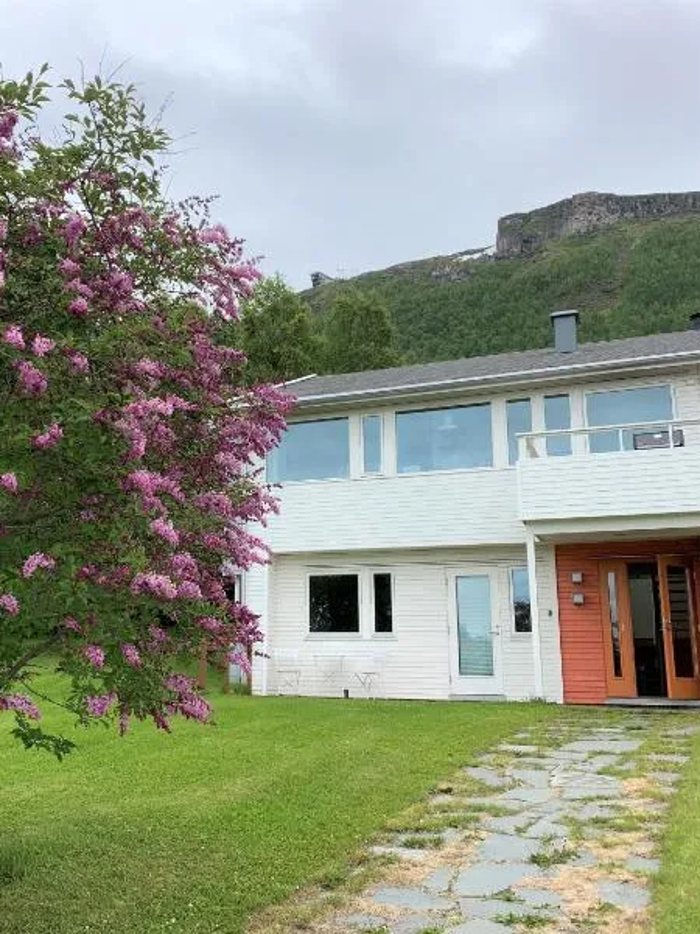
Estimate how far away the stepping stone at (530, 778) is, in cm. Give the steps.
Edge pixels: (509, 775), (551, 776)
True size ≈ 36.2 cm
Apparent size = √((551 - 509)² + (776 - 775)²) = 42 px
Focal length ≈ 880 px
Distance from the camera = focal length × true size / apparent size = 880 × 36.2 / 42 = 758.5 cm
